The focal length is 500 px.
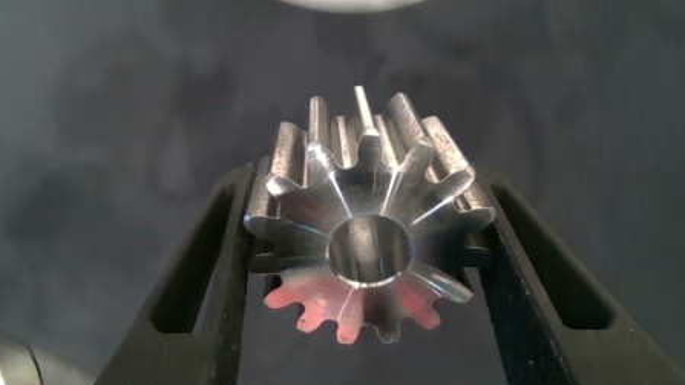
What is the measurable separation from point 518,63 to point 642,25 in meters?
0.043

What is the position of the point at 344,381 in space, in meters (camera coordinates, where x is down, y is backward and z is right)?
(0.104, -0.272, 0.000)

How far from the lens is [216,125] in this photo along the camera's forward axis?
0.634ft

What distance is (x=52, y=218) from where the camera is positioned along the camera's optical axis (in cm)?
21.1

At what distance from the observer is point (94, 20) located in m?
0.171

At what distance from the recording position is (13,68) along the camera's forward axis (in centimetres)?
17.7

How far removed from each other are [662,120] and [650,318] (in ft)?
0.364

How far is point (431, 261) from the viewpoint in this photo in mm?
101

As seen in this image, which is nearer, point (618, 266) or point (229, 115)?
point (229, 115)

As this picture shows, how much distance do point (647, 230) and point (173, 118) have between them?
209 millimetres

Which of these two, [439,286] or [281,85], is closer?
[439,286]

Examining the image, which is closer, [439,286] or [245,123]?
[439,286]

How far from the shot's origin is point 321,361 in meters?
0.263

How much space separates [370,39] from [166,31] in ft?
0.238

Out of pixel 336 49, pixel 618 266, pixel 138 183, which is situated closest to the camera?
pixel 336 49

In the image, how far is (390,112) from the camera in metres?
0.111

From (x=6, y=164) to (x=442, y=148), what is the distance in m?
0.186

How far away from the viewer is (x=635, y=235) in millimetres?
228

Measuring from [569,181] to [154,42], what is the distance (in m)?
0.173

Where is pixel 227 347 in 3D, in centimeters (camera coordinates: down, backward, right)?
(2.5, -8.0, -1.9)

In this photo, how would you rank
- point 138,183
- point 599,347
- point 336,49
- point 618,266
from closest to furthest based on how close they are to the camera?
point 599,347 < point 336,49 < point 138,183 < point 618,266

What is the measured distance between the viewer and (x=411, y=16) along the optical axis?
0.576 ft

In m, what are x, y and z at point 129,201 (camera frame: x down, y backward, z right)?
(0.004, -0.209, -0.092)
